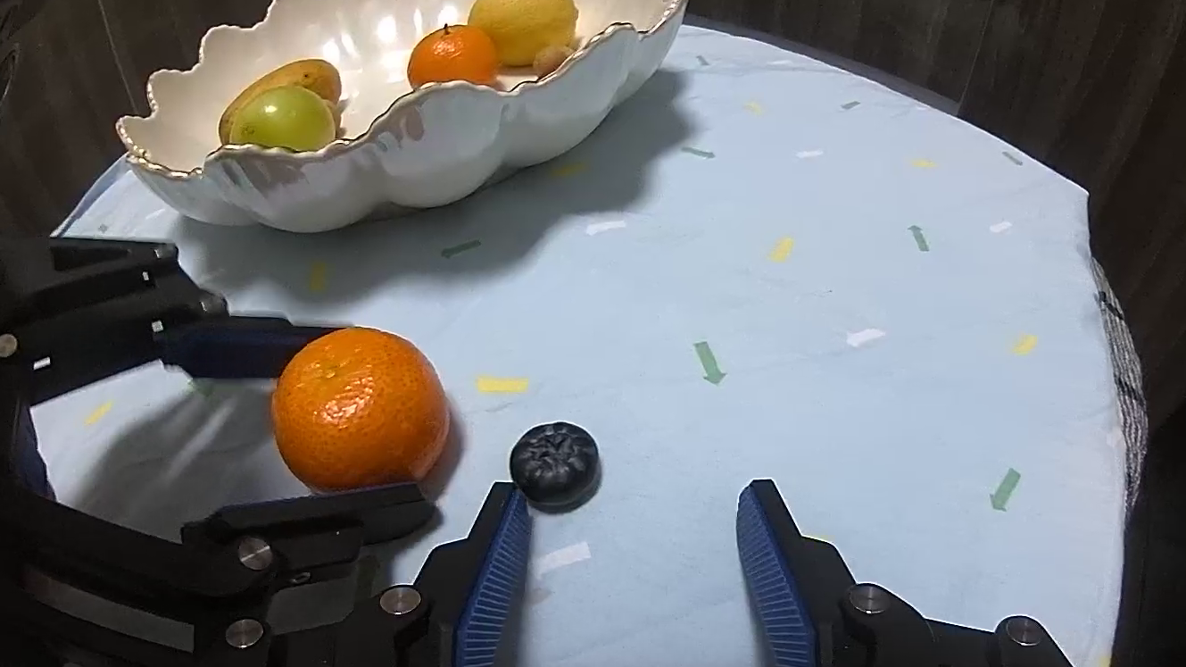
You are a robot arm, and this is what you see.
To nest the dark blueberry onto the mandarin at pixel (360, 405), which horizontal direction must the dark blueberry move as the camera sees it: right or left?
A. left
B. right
A

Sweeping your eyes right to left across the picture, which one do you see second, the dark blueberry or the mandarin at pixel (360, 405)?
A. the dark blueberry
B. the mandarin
B

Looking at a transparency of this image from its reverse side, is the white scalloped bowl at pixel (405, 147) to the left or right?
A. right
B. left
A

